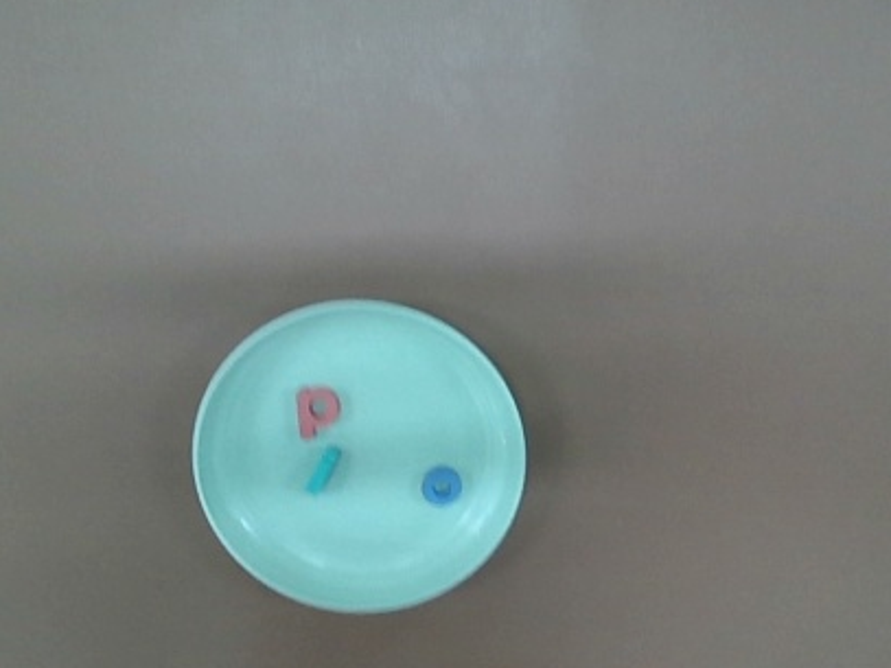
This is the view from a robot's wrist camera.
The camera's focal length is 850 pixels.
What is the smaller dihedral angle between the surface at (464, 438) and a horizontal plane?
7°.
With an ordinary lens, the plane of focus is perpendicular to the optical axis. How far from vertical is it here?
77°.
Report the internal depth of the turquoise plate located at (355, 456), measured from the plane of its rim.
0.9 inches.
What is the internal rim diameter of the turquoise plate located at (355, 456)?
7.4 inches.
